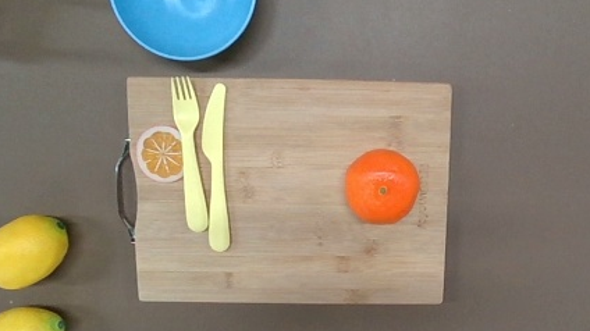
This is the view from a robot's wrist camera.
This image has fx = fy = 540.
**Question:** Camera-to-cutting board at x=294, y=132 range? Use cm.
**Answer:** 55.0 cm

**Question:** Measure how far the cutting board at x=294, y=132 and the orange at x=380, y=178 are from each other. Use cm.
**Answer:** 10.9 cm

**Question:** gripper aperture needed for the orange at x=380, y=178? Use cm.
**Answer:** 7.0 cm

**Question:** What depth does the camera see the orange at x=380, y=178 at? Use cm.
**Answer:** 50.5 cm

